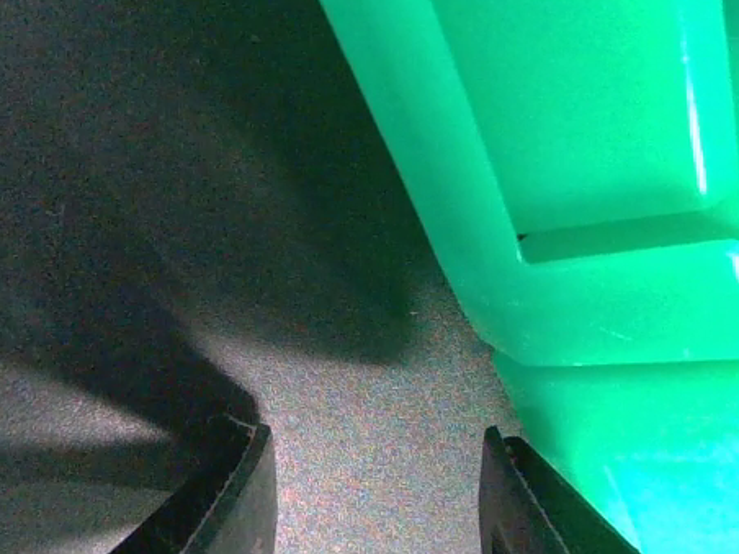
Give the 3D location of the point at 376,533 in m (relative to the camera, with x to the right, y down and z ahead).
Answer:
(0.001, 0.048, 0.123)

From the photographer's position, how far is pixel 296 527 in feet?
0.36

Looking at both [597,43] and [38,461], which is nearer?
[597,43]

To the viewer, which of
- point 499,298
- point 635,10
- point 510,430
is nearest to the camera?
point 635,10

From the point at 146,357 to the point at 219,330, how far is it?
1.0 centimetres

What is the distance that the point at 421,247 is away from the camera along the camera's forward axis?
4.01 inches

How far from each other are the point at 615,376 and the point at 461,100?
37 millimetres

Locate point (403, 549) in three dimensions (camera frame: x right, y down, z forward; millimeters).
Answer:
(7, 54, 129)

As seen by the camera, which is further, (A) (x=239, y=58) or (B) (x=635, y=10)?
(A) (x=239, y=58)

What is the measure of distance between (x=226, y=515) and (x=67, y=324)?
30mm

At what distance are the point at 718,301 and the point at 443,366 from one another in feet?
0.20

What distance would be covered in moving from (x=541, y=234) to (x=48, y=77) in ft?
0.18

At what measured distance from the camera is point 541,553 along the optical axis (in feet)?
0.21

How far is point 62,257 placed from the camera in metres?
0.07

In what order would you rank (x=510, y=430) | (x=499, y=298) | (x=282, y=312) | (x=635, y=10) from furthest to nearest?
1. (x=510, y=430)
2. (x=282, y=312)
3. (x=499, y=298)
4. (x=635, y=10)

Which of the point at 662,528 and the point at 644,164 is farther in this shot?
the point at 662,528

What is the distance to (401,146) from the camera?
0.06 meters

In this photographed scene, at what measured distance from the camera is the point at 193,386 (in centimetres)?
9.0

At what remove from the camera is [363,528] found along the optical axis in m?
0.12

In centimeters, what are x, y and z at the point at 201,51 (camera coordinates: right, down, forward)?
(-2.0, -2.6, 7.4)

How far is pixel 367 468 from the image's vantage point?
0.12 metres

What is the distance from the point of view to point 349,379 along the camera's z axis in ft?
0.34
